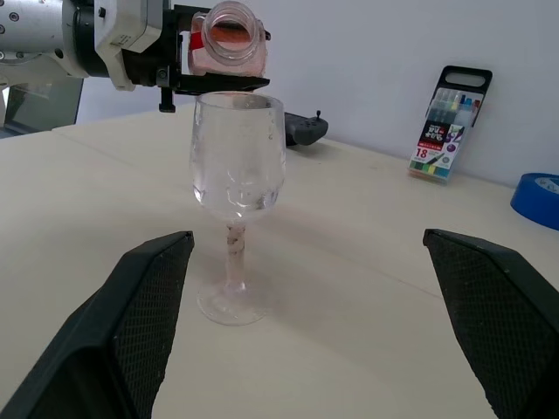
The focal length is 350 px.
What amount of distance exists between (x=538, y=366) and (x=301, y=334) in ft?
0.745

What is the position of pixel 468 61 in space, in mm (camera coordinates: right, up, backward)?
(327, 254, -585)

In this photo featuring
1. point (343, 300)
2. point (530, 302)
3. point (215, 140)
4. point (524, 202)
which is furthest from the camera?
point (524, 202)

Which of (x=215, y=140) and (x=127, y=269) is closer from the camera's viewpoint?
(x=127, y=269)

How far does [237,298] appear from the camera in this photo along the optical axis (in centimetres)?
30.4

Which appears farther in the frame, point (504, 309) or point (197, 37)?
point (197, 37)

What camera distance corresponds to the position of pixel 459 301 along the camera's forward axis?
86mm

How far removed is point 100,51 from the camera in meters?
0.238

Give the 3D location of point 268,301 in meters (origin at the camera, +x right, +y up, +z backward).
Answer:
(-0.007, -0.081, -0.303)

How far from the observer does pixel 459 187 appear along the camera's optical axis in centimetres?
58.9

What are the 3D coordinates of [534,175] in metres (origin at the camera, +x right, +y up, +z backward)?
(0.403, 0.053, -0.537)

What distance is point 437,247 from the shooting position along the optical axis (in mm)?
98

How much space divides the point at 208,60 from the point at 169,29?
0.036 metres

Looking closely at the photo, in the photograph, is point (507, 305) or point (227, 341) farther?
point (227, 341)

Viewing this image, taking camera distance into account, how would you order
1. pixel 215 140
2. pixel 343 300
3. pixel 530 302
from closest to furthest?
pixel 530 302
pixel 215 140
pixel 343 300

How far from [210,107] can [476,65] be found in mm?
554

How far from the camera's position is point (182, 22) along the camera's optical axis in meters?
0.267

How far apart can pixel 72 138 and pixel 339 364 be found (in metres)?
0.626

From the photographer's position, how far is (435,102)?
60.1 centimetres

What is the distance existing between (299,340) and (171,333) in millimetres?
204

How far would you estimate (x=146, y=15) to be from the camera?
0.701ft

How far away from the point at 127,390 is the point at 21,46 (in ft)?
0.952

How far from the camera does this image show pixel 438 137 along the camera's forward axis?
0.583 m
